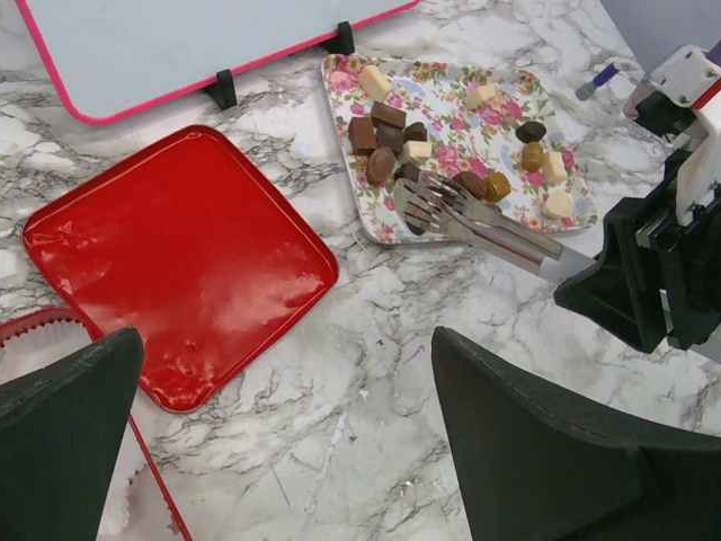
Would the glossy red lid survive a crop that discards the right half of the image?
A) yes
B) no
A) yes
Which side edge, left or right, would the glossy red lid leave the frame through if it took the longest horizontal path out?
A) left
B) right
B) right
